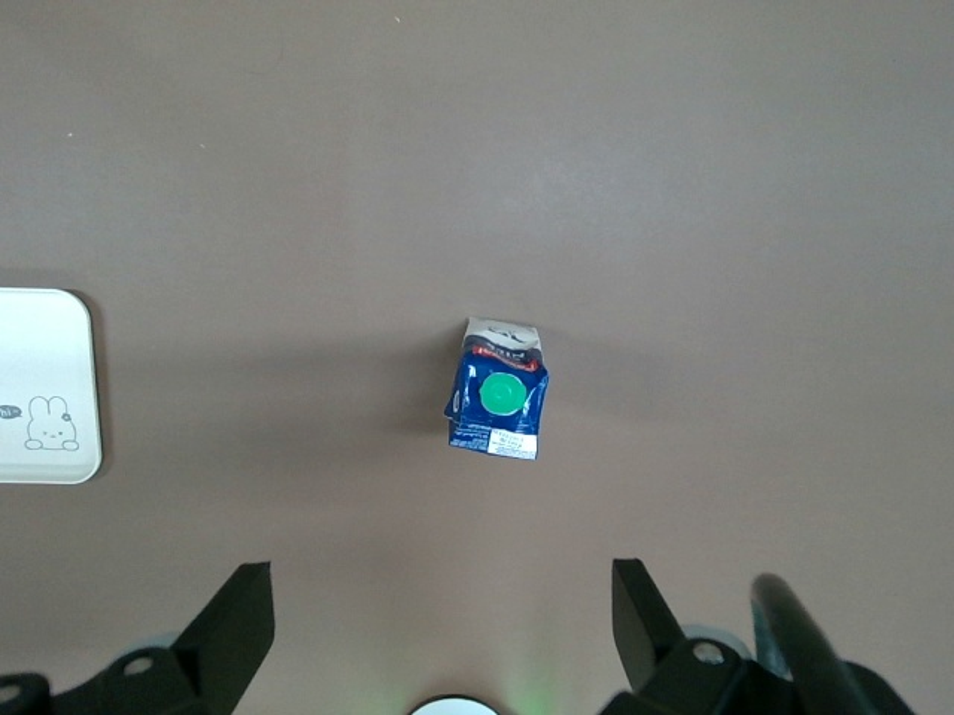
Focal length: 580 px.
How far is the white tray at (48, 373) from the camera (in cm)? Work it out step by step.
True span: about 22.2 cm
Opposite edges: (50, 289), (50, 483)
Apparent span = 483 - 289 = 194 px
Depth = focal length * true span / apparent span = 580 * 22.2 / 194 = 66.4 cm
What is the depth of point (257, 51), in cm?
58.6
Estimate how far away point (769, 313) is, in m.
0.64
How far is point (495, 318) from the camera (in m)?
0.64
